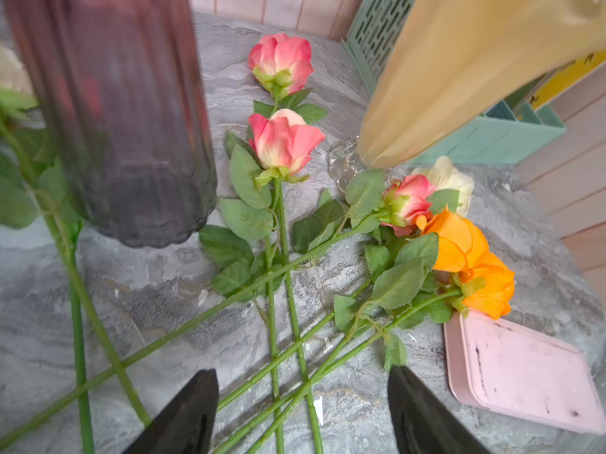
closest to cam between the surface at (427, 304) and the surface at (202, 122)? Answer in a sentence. Of the surface at (427, 304) and the surface at (202, 122), nearest the camera position is the surface at (202, 122).
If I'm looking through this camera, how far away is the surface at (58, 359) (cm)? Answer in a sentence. Looking through the camera, the surface at (58, 359) is about 16.5 cm away.
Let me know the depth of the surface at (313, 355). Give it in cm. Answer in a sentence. The camera is separated from the surface at (313, 355) by 22.3 cm.
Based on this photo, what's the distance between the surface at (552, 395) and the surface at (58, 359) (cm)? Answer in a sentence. Between the surface at (552, 395) and the surface at (58, 359), the distance is 44.2 cm.
